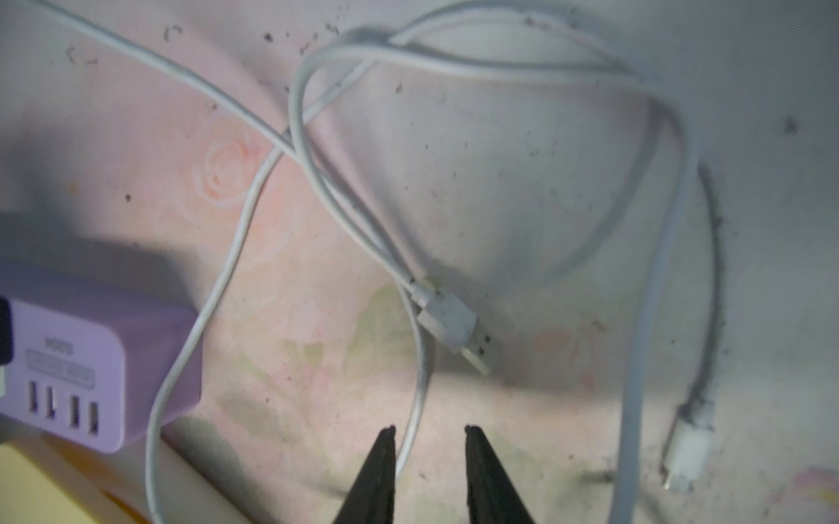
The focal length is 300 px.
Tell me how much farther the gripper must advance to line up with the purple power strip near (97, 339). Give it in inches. 1.0
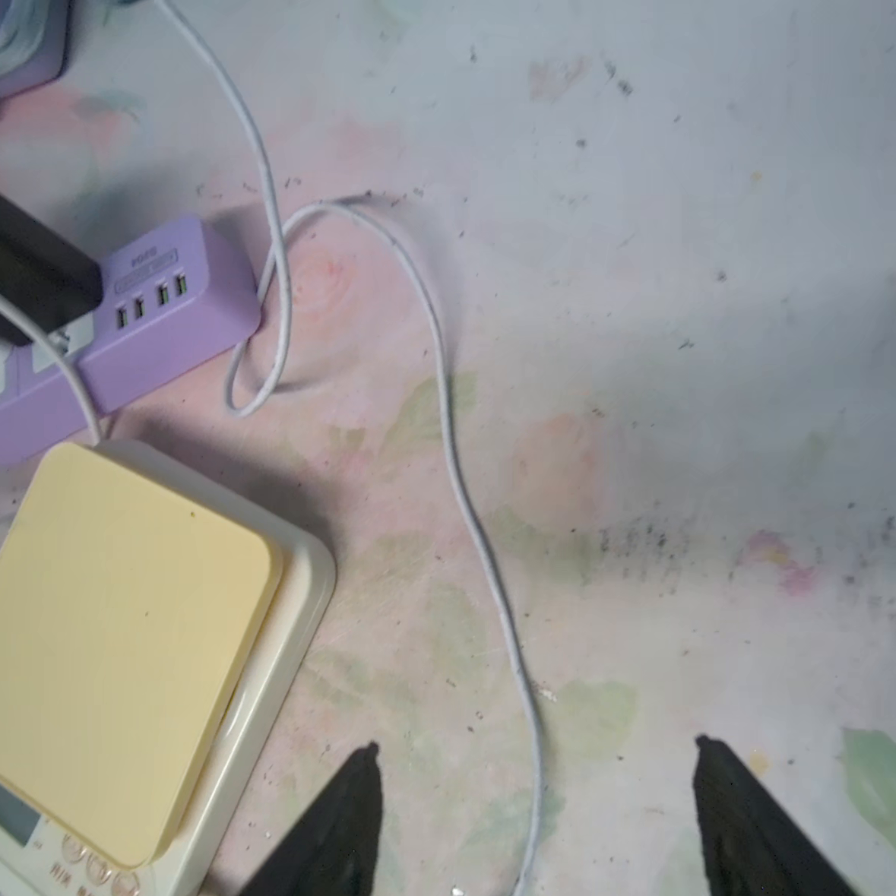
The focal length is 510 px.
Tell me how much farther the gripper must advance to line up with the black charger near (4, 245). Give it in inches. 6.2
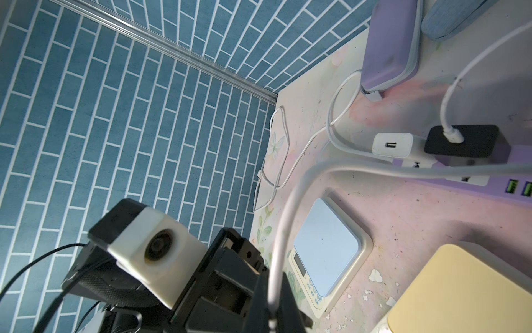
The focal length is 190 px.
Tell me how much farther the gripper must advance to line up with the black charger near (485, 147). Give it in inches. 3.6
